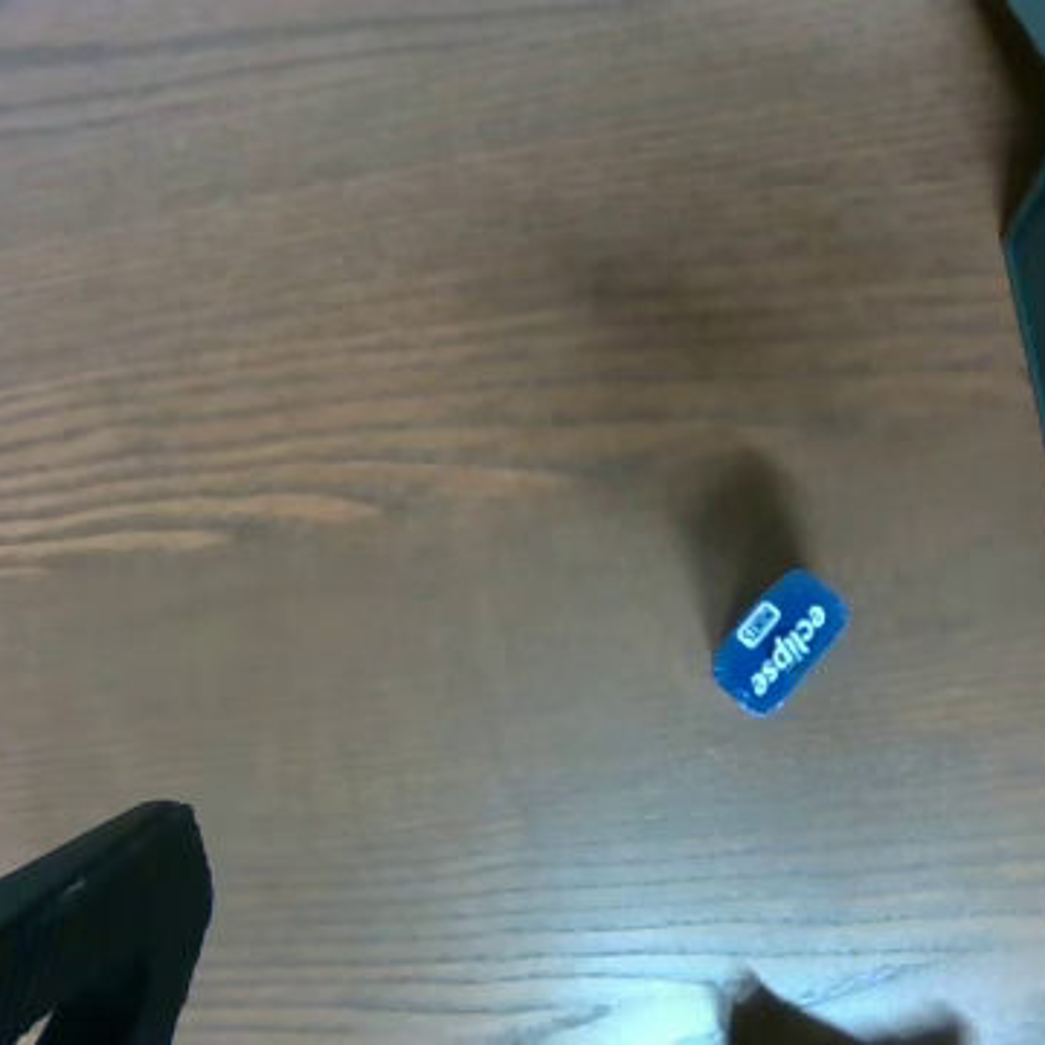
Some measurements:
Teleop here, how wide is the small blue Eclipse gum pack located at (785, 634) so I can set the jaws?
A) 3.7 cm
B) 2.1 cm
B

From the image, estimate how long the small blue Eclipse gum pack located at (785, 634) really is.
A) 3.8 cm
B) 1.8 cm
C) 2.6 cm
A

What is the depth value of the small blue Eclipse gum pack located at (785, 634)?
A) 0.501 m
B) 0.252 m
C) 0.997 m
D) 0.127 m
B

